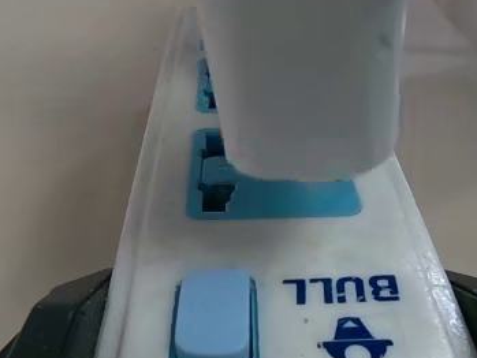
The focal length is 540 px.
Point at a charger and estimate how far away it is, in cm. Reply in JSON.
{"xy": [309, 43], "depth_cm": 5.9}
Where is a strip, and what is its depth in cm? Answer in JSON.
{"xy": [286, 331], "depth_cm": 8.1}
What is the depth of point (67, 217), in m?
0.151
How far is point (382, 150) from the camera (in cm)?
7.0
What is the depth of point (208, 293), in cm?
8.3
